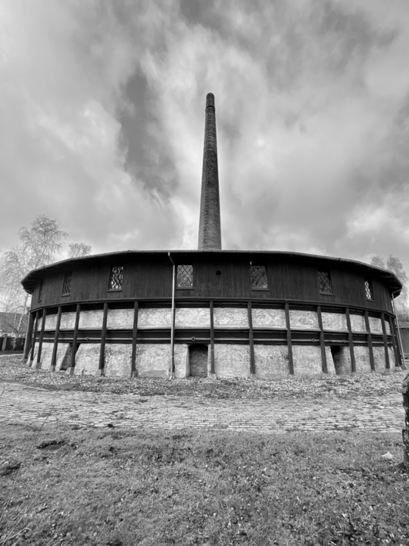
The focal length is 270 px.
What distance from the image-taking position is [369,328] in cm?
1524

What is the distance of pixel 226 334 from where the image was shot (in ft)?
41.4

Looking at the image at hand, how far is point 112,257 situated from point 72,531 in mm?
12397

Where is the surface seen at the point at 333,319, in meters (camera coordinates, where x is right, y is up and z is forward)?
(6.75, -2.46, 14.06)

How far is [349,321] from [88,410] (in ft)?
42.0

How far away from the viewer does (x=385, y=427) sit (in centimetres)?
577

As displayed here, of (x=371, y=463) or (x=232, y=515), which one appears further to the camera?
(x=371, y=463)

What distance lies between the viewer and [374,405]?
25.5ft

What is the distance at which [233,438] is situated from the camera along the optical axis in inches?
192

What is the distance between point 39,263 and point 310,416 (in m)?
29.5

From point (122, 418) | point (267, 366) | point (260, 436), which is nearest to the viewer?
point (260, 436)

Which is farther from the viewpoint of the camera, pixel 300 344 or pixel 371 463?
pixel 300 344

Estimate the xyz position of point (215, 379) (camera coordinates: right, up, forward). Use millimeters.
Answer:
(479, -4623, 11727)

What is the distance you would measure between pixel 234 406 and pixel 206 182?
17387 millimetres

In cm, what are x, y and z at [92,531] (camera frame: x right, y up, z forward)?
(-108, -251, 261)

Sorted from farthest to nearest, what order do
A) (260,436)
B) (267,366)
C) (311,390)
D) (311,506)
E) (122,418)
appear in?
(267,366) > (311,390) > (122,418) > (260,436) > (311,506)

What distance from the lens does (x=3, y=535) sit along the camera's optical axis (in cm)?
252

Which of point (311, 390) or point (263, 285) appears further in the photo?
point (263, 285)

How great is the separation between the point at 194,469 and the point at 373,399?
7479 mm

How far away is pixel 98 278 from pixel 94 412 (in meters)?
8.64

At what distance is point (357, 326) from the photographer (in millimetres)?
14820

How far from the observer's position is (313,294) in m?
13.8

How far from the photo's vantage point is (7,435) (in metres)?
4.90
